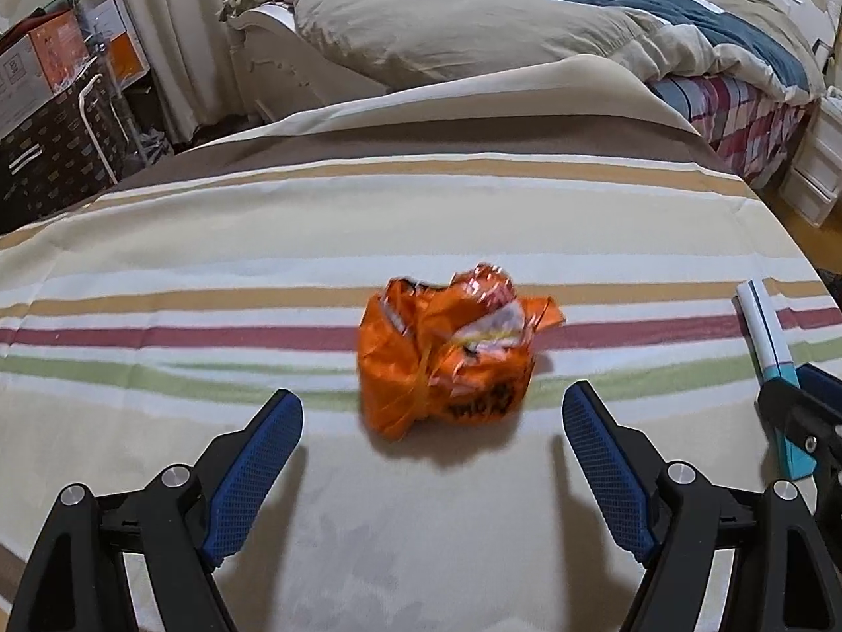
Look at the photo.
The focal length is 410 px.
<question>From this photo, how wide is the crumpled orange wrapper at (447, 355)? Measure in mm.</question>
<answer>52mm.</answer>
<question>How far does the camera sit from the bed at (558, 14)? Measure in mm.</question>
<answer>304mm.</answer>
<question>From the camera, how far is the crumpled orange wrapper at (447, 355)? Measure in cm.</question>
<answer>10.7cm.</answer>
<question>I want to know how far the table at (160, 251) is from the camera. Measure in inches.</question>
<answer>7.2in.</answer>
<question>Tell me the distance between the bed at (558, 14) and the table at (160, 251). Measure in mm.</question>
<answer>376mm.</answer>
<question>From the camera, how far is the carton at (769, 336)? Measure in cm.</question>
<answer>12.8cm.</answer>
